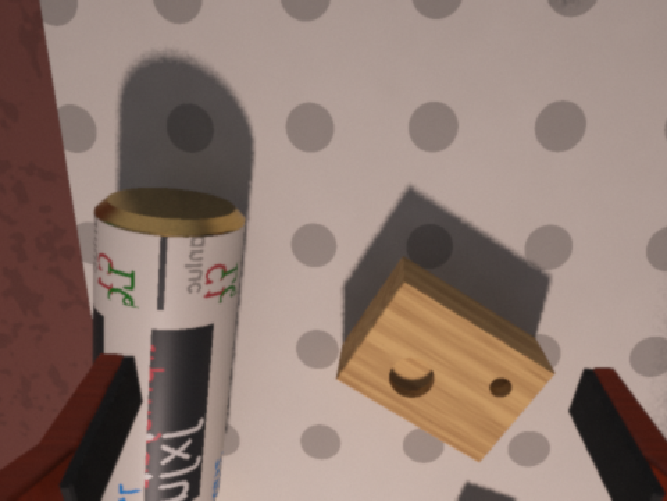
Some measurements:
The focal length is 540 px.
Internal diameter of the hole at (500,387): 0.9 cm
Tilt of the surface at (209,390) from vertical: 30°
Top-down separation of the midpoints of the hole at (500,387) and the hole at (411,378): 3.5 cm
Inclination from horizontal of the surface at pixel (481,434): 0°
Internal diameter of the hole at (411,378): 1.8 cm
